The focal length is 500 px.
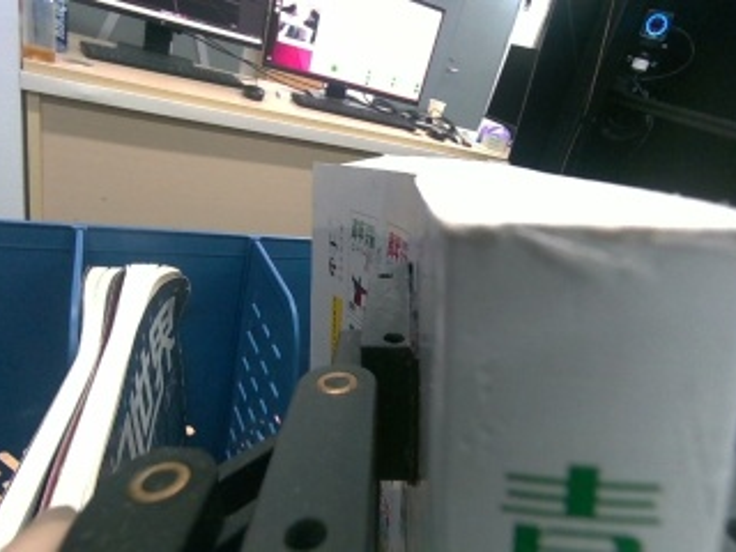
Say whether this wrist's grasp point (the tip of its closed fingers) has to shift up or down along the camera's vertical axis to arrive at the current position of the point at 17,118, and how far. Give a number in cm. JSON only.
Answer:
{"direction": "up", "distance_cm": 36.5}

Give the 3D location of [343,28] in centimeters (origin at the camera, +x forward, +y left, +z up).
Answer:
(172.7, 8.1, 85.8)

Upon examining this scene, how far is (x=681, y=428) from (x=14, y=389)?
30.6cm

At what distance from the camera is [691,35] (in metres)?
1.35

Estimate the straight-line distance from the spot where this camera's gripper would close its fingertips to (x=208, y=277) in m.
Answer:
0.20

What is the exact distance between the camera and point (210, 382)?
0.31m

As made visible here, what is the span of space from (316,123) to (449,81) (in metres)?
3.69

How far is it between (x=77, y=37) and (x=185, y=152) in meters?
0.53

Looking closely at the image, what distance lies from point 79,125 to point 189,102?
0.26 meters

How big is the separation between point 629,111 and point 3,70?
1641 mm

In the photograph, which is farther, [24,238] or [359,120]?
[359,120]

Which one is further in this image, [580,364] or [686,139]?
[686,139]

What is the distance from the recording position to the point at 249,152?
4.722 ft

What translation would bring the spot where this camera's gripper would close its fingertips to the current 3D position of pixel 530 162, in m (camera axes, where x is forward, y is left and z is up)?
(1.460, -0.506, 0.374)

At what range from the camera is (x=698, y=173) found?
131.6 cm

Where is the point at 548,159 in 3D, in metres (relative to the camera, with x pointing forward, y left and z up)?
(1.558, -0.581, 0.373)

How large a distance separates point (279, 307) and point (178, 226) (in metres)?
1.34

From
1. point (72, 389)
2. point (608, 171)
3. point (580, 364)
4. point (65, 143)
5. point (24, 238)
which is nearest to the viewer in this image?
point (580, 364)

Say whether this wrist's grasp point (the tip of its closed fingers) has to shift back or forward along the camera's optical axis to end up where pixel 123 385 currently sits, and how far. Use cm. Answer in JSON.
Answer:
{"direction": "forward", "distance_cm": 6.5}

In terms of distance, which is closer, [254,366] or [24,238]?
[24,238]

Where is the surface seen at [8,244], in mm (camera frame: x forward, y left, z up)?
(233, 160, 14)

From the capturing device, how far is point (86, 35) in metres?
1.62

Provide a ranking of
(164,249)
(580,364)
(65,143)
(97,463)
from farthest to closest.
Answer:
(65,143)
(164,249)
(97,463)
(580,364)

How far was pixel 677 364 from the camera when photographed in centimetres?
4.9

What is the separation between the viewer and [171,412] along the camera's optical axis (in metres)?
0.27

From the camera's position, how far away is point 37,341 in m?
0.26

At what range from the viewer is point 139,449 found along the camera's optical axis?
19.9 centimetres
